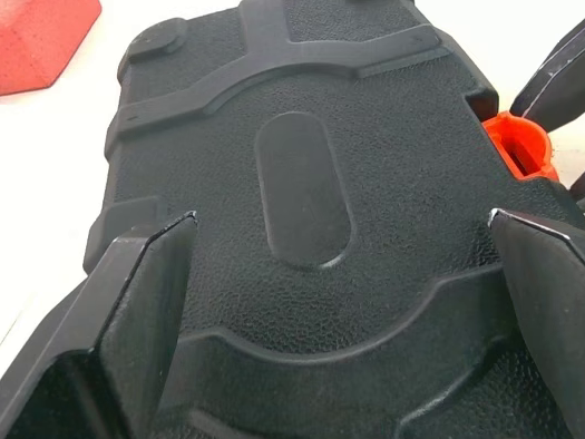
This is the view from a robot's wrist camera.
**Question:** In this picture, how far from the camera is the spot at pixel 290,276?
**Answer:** 0.109 meters

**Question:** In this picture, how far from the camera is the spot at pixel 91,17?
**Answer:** 0.339 meters

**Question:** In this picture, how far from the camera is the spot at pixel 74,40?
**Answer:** 0.321 meters

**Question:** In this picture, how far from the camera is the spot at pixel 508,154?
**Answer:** 0.134 meters

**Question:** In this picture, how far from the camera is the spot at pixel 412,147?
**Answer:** 0.125 meters

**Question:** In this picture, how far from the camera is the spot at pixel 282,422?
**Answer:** 0.089 meters

